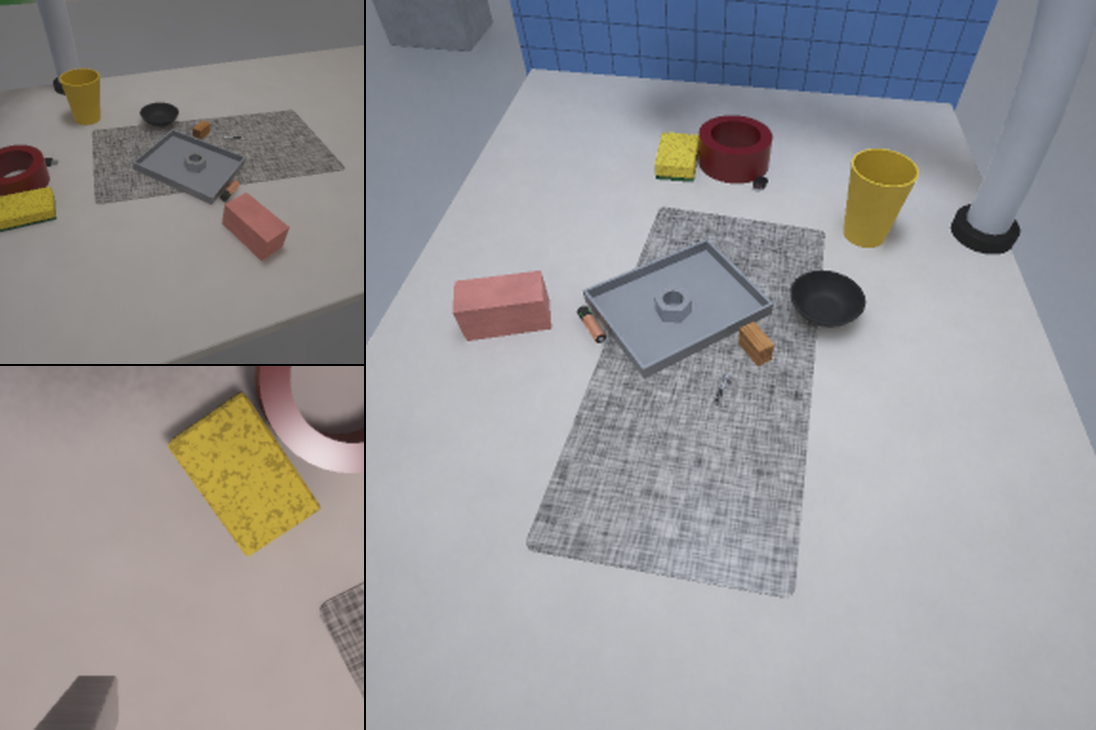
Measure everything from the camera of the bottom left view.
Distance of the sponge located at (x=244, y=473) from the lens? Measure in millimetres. 349 mm
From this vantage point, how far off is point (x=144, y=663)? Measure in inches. 16.7 in
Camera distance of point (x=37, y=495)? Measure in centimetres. 39.0 cm
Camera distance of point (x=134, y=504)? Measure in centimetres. 38.8 cm
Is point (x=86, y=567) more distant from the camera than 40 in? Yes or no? no
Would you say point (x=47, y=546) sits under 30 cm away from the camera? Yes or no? no
